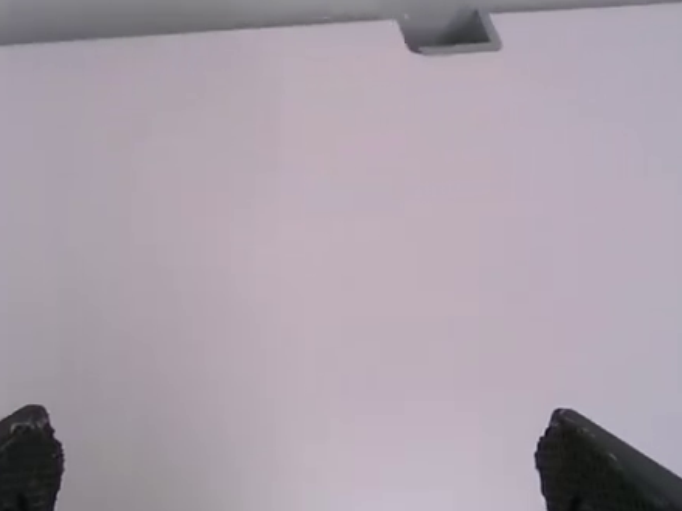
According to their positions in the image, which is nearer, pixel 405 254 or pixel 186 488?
pixel 186 488

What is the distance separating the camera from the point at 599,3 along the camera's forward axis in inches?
18.23

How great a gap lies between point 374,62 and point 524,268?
151mm

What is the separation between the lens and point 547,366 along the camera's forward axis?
315mm

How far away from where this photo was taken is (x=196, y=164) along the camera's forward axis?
312mm

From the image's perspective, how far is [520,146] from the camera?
36.7 cm

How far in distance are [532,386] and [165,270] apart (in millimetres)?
189

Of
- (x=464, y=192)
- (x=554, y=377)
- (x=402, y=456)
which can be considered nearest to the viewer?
(x=402, y=456)

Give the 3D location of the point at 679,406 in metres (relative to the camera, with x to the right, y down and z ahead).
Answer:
(0.171, 0.076, 0.324)

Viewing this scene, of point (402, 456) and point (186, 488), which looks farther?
point (402, 456)

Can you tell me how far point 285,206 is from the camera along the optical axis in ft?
1.03

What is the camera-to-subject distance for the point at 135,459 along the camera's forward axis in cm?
25.3

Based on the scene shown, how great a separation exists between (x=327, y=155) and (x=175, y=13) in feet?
0.44

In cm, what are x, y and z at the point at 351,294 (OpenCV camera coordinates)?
(0.5, 1.9, 30.5)

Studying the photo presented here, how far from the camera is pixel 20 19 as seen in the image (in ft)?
1.07

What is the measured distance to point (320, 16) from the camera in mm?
393

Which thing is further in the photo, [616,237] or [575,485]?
[616,237]

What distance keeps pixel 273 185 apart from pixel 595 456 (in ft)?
0.83

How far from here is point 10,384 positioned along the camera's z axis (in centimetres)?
25.1

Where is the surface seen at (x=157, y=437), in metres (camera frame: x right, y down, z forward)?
(-0.079, 0.078, 0.258)

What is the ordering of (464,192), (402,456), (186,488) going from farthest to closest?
(464,192) → (402,456) → (186,488)

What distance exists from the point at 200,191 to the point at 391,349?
125 mm

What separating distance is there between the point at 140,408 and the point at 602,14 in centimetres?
40.1
